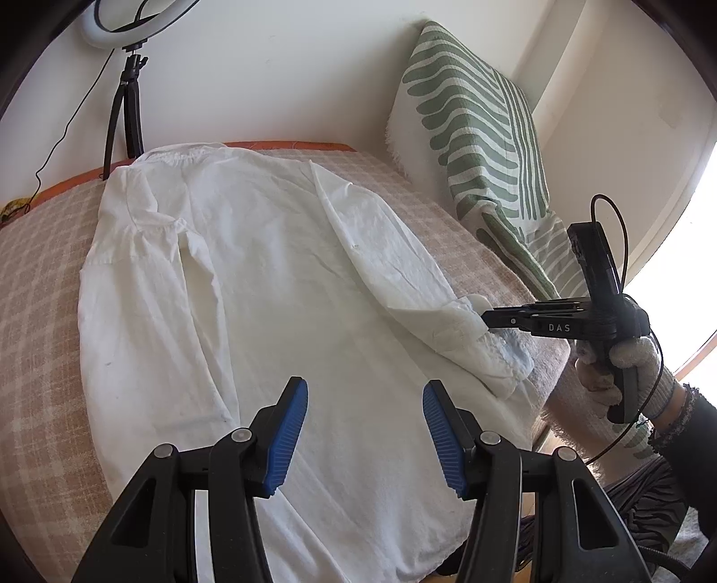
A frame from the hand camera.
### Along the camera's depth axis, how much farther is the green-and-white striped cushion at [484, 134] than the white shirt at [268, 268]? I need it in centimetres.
24.5

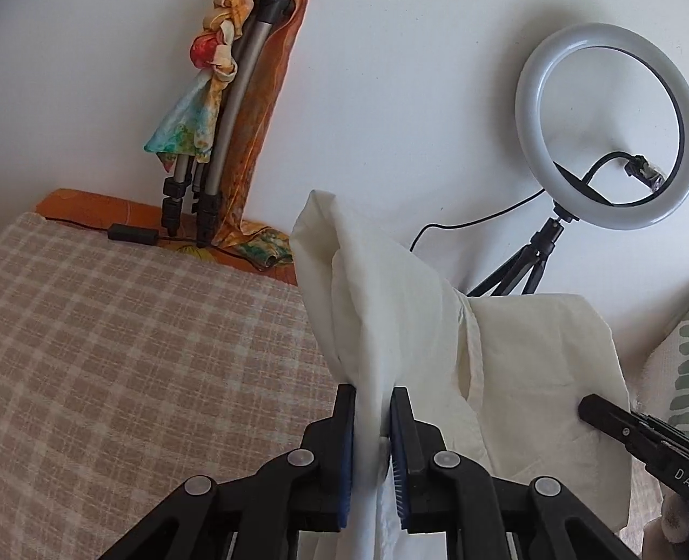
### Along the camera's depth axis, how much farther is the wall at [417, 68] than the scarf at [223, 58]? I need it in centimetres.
6.3

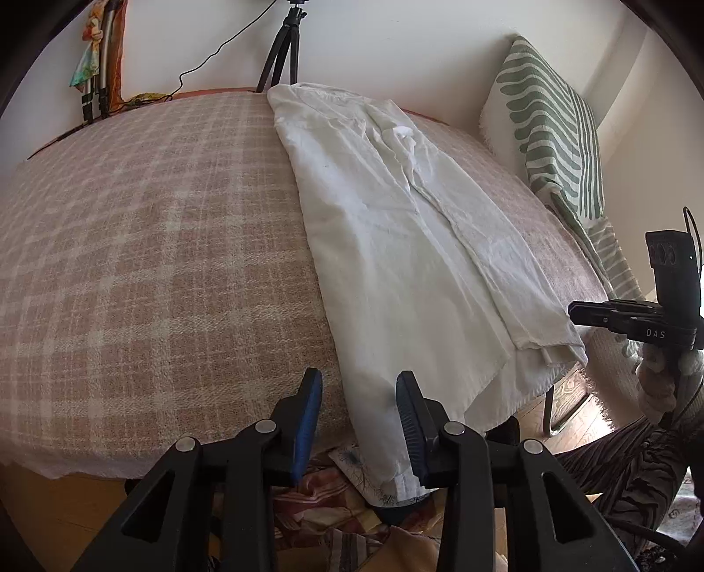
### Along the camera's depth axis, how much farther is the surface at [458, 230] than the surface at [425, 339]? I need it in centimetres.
7.8

